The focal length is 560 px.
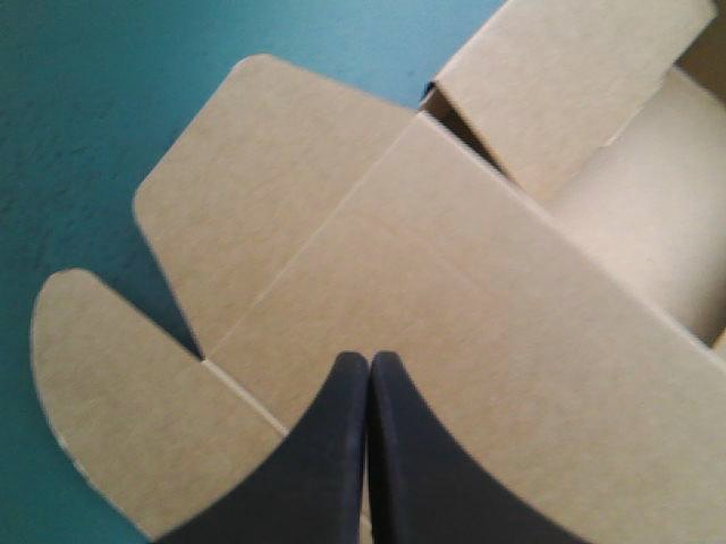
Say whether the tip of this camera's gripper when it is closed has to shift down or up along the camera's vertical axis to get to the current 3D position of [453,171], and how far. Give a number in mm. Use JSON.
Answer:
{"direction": "up", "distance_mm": 70}

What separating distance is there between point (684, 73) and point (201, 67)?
34.0 centimetres

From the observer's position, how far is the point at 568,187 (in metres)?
0.38

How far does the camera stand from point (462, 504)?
2.65 inches

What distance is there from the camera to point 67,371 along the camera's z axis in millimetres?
327

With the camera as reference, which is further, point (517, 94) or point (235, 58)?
point (235, 58)

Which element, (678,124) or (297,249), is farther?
(678,124)

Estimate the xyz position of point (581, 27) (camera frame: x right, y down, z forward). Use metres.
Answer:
(0.122, -0.122, 0.315)

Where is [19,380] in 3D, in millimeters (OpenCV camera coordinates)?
(-202, 80, 335)

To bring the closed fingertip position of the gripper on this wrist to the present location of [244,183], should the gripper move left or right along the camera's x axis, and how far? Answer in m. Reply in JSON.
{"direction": "left", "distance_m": 0.067}

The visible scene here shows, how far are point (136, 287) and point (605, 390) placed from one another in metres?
0.27

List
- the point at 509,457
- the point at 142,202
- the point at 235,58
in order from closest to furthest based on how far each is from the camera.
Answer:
1. the point at 509,457
2. the point at 142,202
3. the point at 235,58

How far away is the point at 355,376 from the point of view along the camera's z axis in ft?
0.34

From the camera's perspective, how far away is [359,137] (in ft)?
0.98

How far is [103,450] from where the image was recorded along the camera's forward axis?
1.060 ft

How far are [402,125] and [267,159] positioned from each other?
0.08 m

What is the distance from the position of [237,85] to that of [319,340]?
0.497ft

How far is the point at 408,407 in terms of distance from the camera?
94 mm

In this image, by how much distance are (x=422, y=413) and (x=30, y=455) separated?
1.056 feet

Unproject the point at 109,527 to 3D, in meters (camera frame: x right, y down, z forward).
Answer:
(-0.142, 0.159, 0.319)

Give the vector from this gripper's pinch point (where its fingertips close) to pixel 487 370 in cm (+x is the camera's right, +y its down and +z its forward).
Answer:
(6.1, 3.0, 15.6)

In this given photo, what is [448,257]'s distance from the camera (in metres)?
0.28

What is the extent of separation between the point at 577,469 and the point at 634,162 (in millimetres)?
219

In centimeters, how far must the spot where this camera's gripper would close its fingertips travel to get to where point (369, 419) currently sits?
2.1

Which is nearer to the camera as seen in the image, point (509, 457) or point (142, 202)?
point (509, 457)

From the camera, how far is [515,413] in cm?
27.6

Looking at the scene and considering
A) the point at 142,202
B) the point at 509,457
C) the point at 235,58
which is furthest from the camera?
the point at 235,58
